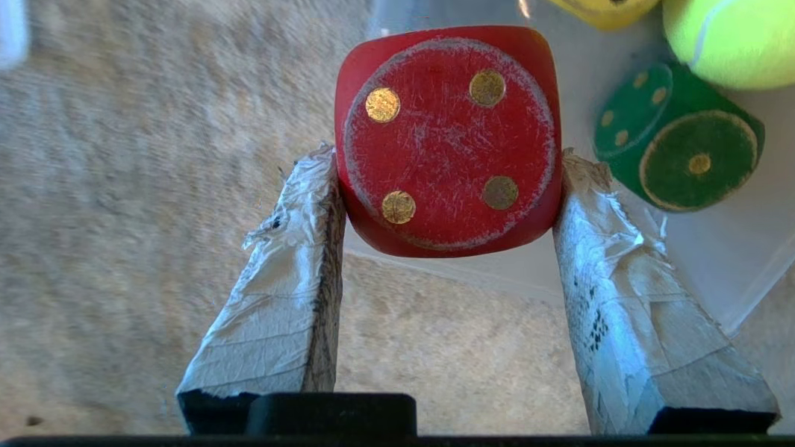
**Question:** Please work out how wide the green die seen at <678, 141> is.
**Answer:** Around 6.3 centimeters

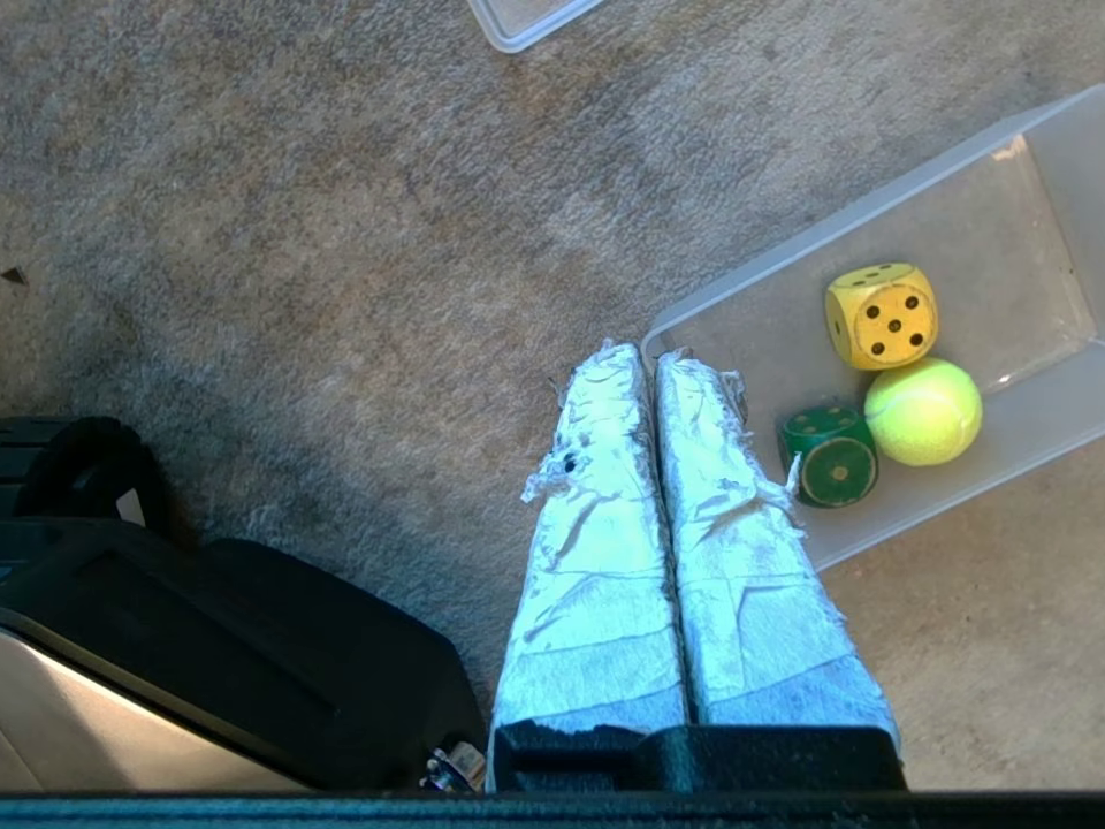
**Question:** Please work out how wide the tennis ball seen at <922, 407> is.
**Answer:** Around 6.3 centimeters

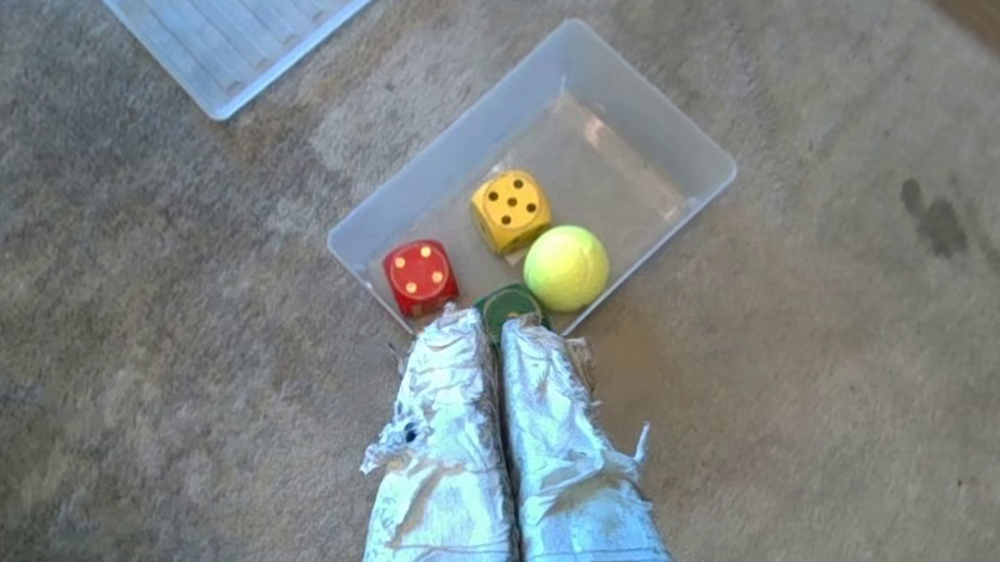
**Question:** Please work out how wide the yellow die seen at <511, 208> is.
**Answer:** Around 5.5 centimeters

